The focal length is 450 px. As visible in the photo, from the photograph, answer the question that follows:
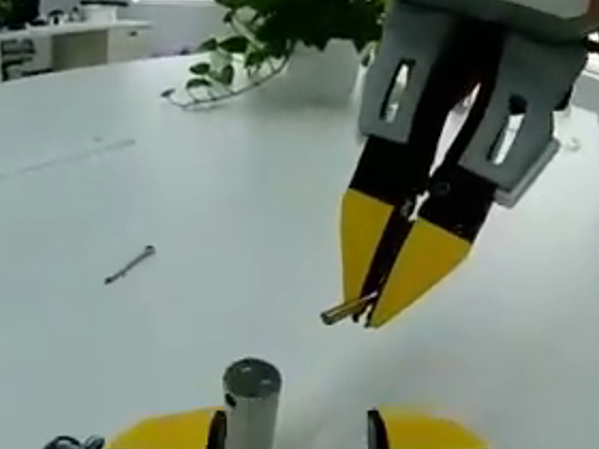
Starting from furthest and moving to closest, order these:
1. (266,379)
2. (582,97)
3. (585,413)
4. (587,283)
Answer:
(582,97), (587,283), (585,413), (266,379)

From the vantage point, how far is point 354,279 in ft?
0.551

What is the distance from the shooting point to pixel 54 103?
2.258 ft

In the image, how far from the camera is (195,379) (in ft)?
0.723

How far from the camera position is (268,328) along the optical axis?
0.263 m

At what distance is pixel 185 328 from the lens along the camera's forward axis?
0.254m

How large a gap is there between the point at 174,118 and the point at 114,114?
4.08 inches

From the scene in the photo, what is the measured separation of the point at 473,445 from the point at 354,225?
0.097 metres

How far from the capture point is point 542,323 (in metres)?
0.288

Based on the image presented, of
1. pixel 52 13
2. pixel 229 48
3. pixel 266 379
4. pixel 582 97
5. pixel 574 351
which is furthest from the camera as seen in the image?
pixel 52 13

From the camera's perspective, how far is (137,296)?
0.897ft

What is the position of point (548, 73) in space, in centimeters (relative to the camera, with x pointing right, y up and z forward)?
(8.8, 5.3, 13.6)

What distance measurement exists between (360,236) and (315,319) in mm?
123

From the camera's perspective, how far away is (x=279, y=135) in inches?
24.09

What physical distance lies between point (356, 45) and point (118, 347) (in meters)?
0.604

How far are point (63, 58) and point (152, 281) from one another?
3772 mm

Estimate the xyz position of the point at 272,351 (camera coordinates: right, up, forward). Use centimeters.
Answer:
(-1.5, -7.1, 24.6)

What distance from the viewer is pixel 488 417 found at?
211 mm

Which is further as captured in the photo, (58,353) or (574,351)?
(574,351)

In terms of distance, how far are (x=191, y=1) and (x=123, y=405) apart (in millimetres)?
3662

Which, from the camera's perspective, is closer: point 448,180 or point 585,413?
point 448,180

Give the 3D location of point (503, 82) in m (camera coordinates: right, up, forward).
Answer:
(0.074, 0.050, 0.145)

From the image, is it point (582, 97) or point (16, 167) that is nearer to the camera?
point (16, 167)
